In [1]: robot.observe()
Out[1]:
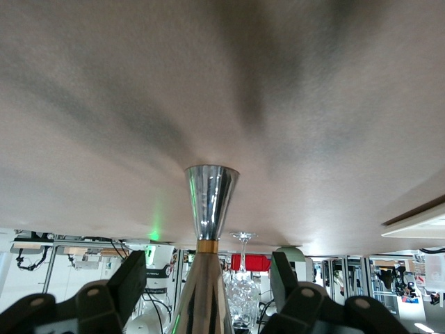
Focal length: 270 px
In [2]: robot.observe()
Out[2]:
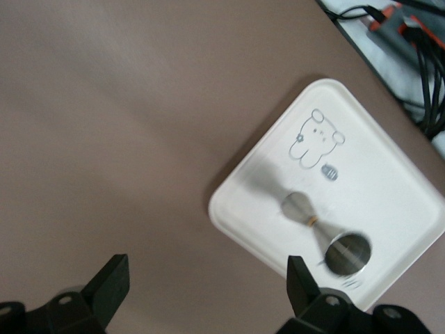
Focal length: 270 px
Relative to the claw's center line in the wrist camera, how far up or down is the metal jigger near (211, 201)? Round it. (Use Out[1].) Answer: Roughly 4 centimeters up.
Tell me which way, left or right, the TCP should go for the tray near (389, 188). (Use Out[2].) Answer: Right for the tray near (389, 188).
